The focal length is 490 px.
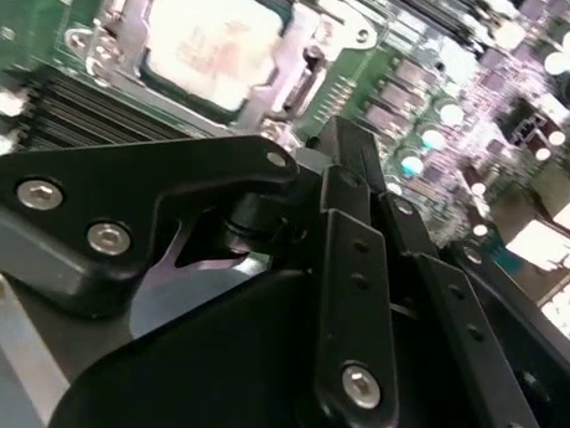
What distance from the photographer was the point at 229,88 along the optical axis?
7.43 inches

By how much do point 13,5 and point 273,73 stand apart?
10.3 centimetres

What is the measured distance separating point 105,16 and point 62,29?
2.3 centimetres

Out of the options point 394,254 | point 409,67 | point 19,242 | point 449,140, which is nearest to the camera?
point 19,242

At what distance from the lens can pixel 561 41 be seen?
0.548 ft

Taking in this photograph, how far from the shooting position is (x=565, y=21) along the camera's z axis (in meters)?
0.17

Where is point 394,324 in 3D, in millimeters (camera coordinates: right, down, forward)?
(20, 20, 90)

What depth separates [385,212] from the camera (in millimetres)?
119

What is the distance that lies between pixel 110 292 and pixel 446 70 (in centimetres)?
15.8

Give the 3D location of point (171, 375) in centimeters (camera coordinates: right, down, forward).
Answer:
(-1.4, 2.0, 6.3)

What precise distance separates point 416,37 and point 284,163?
9.9cm

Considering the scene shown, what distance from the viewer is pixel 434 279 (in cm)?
9.4

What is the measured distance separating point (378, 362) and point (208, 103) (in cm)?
14.7

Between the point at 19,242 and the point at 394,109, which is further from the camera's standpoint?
the point at 394,109

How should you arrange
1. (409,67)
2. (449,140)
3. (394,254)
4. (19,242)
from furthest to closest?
(449,140) > (409,67) > (394,254) > (19,242)

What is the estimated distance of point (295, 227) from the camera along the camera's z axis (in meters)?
0.11

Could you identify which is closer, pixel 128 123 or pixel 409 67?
pixel 409 67

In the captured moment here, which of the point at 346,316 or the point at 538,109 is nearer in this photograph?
the point at 346,316

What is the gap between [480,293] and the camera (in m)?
0.11

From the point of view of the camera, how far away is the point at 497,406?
70 millimetres

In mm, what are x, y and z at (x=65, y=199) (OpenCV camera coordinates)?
(-33, -2, 75)

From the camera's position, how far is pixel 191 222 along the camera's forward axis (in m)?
0.10
